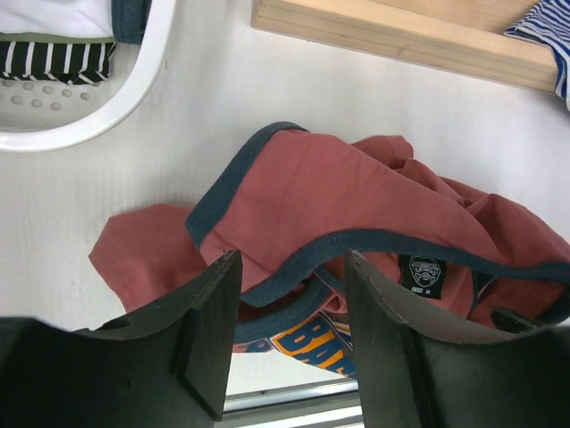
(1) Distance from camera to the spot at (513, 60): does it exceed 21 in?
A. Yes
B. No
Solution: B
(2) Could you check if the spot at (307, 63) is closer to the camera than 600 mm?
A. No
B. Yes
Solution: B
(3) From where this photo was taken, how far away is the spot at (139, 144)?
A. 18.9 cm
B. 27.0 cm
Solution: B
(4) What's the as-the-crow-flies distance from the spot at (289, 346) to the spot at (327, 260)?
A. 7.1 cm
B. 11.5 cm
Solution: A
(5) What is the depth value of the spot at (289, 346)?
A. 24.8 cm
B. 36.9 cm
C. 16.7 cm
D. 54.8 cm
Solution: A
